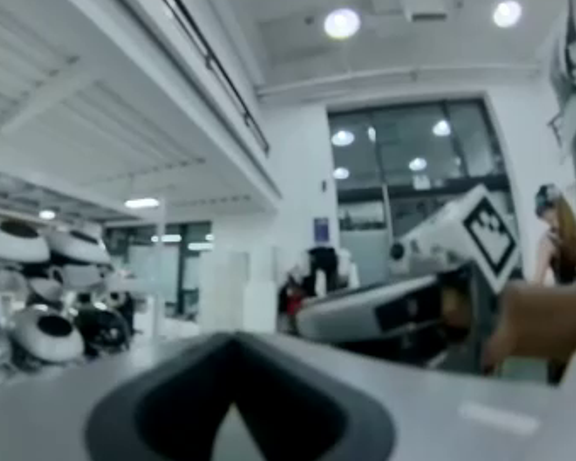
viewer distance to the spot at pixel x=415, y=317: 17 centimetres.
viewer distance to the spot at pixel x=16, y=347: 66 centimetres.
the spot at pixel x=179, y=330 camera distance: 444 centimetres.
